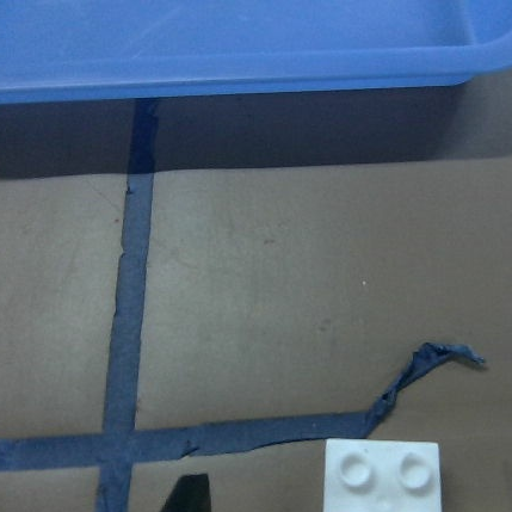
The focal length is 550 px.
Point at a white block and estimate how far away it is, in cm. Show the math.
Pixel: (382, 506)
Endpoints: (323, 502), (440, 505)
Apparent span = √((440 − 323)² + (505 − 502)²) = 117 px
Actual span ≈ 3.2 cm
Depth = focal length × actual span ÷ apparent span = 550 × 3.2 ÷ 117 = 15.0 cm
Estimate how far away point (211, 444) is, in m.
0.174
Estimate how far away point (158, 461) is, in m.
0.171
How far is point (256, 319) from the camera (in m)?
0.192
